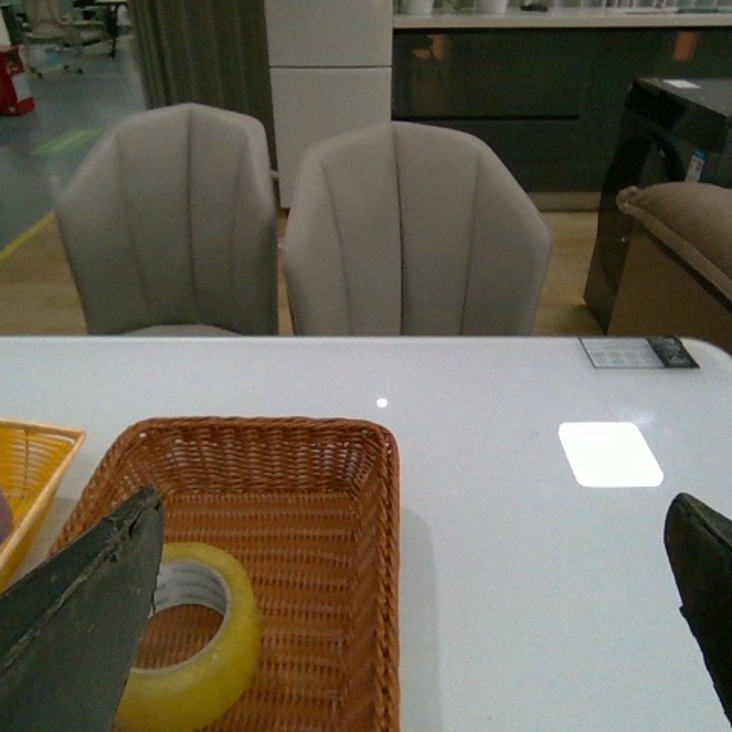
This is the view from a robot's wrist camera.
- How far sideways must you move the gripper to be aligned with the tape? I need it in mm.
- left by 118 mm
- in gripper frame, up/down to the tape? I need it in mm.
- down by 273 mm
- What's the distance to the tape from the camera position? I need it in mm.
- roughly 355 mm
